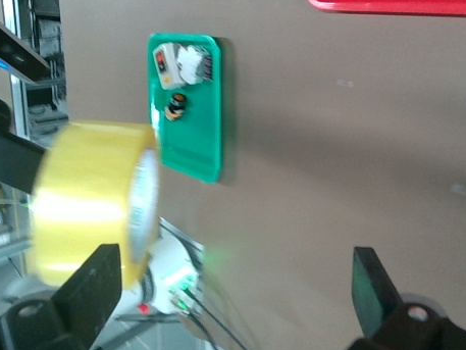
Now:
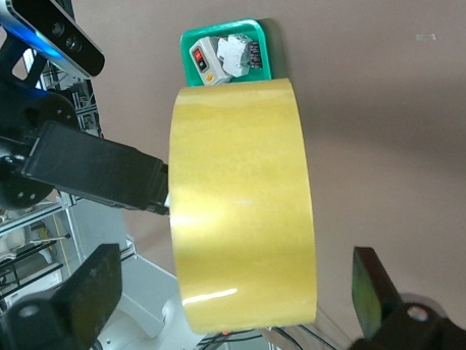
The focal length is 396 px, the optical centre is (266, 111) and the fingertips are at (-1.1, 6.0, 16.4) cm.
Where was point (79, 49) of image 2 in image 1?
[24, 62]
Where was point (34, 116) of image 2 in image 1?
out of view
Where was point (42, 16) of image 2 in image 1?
out of view
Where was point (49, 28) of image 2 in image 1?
out of view
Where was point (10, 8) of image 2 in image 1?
out of view
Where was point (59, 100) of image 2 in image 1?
out of view
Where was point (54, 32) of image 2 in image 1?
[4, 51]
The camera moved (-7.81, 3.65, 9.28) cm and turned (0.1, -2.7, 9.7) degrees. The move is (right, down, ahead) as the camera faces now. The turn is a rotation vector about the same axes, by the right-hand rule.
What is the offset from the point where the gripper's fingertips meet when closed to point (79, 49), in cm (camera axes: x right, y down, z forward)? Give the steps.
In image 1: (24, 62)
Lens distortion: small
With the camera's turn undone = (24, 62) rotated by (-0.1, 2.7, -9.7) degrees = (44, 103)
Parallax in y = 103 − 49 = 54 px
Pixels from centre = 103 − 111 = -8 px
Depth = (focal length × move down − pixels from centre × move ahead) / parallax = (396 × 3.65 − (-8) × 9.28) / 54 = (1445.4 − (-74.24)) / 54 = 1519.64 / 54 = 28.1 cm
Right of the camera ≈ -13.4 cm
Down from the camera ≈ -4.5 cm
Offset = (right, down, depth) − fingertips = (-13.4, -4.5, 28.1) − (-1.1, 6.0, 16.4) = (-12.3, -10.5, 11.7) cm
If I closed now, would that point be between the fingertips? no
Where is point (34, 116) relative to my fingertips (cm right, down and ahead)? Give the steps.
In image 1: out of view, so can't triangulate
Estimated depth ≈ 21.6 cm
Right of the camera = (x − centre x) × depth / focal length = (34 − 266) × 21.6 / 396 = -12.7 cm
Down from the camera = (y − centre y) × depth / focal length = (116 − 111) × 21.6 / 396 = 0.3 cm
Offset = (right, down, depth) − fingertips = (-12.7, 0.3, 21.6) − (-1.1, 6.0, 16.4) = (-11.6, -5.7, 5.2) cm
If I closed now, would that point be between the fingertips? no
